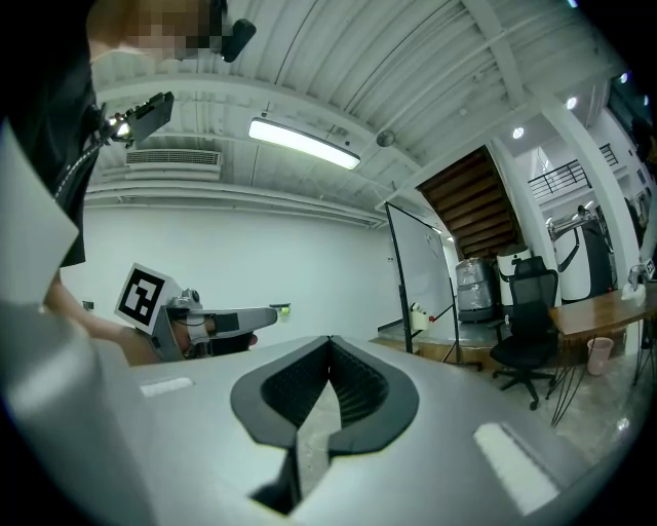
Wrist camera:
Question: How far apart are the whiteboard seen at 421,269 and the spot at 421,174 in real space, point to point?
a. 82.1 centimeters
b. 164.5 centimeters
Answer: b

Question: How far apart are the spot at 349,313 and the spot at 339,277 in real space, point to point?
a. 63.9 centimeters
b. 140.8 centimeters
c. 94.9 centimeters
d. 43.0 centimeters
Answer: a

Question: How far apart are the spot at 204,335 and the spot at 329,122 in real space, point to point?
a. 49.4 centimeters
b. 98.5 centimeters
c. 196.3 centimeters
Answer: c

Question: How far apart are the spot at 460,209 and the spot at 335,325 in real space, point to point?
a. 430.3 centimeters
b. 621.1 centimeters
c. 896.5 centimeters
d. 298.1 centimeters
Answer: d

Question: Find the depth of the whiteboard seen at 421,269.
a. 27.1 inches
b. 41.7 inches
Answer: b

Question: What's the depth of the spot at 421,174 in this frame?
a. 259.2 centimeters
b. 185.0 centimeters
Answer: b

